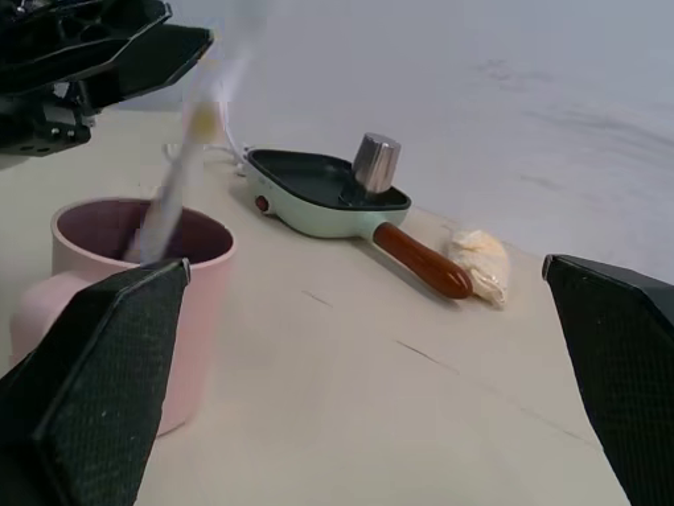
Find the depth of pixel column 481, row 330. (Unit: centimetres)
Answer: 46
how far away is pixel column 568, row 142 from pixel column 167, row 346
(Unit: centimetres)
Answer: 73
Between pixel column 481, row 330 and pixel column 504, row 118, how far is it in centimetres?
Answer: 40
